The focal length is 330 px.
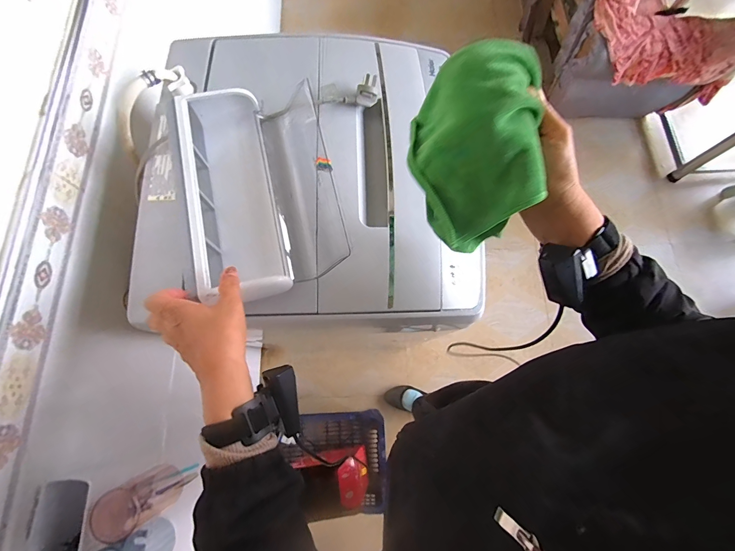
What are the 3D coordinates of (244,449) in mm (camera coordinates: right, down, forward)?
(-107, 151, 283)

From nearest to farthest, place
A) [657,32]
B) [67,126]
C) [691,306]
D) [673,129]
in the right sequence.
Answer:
[691,306] → [67,126] → [657,32] → [673,129]

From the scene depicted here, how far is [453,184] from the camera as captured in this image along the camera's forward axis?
33.1 centimetres

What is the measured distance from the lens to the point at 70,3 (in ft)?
1.700

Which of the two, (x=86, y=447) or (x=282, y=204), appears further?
(x=86, y=447)

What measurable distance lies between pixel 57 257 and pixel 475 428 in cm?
61.1

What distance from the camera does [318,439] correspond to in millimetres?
1248

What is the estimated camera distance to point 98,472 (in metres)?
0.531

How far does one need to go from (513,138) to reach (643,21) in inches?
54.96

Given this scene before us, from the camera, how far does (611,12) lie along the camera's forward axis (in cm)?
108.8

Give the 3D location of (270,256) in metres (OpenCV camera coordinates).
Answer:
(-0.137, -0.026, 0.457)

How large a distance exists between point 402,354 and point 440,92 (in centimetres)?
114.9

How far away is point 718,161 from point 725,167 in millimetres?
61

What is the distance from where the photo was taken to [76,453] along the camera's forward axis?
0.512 m

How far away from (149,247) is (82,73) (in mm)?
330

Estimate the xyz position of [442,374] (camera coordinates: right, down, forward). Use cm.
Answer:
(30.7, 40.4, 132.3)

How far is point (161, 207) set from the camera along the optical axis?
0.506 metres

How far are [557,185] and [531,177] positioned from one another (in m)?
0.045

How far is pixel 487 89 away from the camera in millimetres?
292

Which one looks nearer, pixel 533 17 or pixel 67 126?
pixel 67 126

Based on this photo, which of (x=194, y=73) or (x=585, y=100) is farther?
(x=585, y=100)

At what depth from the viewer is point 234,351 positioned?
0.315m

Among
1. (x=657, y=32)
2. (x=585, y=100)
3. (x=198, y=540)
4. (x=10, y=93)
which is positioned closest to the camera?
(x=198, y=540)
